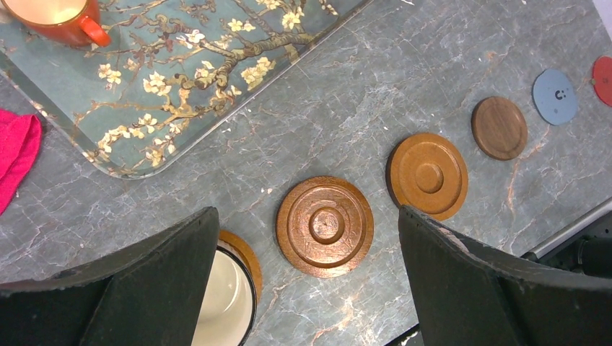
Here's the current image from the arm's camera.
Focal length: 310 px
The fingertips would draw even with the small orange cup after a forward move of 0.18 metres.
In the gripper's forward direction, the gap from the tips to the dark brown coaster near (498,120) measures 0.24 metres.
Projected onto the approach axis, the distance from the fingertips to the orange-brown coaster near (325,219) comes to 0.10 metres.
